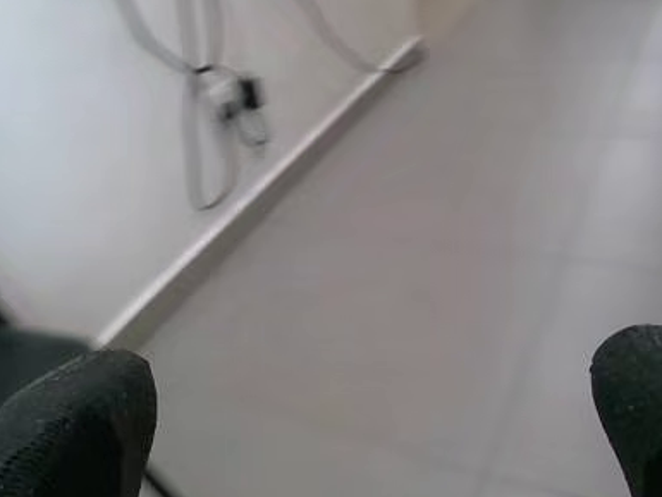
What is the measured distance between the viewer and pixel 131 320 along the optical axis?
1.21m

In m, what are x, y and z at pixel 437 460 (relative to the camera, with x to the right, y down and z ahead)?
(0.148, 0.295, 0.954)

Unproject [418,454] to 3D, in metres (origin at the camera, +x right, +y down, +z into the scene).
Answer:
(0.123, 0.291, 0.964)

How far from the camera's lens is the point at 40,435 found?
0.07 m

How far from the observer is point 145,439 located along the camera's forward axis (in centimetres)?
9.5

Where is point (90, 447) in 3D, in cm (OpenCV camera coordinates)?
(-2.7, 2.2, 7.6)

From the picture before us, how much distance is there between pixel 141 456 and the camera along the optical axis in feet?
0.31

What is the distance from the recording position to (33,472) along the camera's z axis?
66 mm

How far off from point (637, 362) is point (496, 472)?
2.981ft

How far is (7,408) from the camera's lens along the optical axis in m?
0.07

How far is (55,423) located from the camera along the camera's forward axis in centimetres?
7.2

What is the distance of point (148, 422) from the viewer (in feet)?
0.32

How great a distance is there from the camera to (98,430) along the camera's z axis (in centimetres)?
7.8
